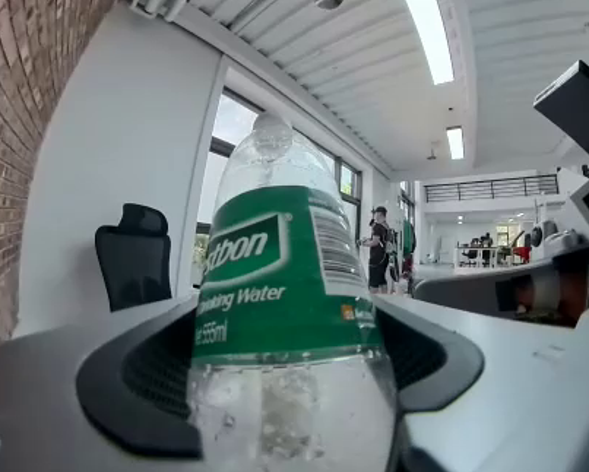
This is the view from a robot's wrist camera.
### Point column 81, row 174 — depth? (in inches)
37.7 in

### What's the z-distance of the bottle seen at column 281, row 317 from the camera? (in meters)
0.060 m

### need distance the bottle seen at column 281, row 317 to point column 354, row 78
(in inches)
108.9 in

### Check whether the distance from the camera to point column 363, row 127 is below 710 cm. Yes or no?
Yes

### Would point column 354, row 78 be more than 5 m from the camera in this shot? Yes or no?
No

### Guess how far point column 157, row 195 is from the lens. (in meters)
1.355 m

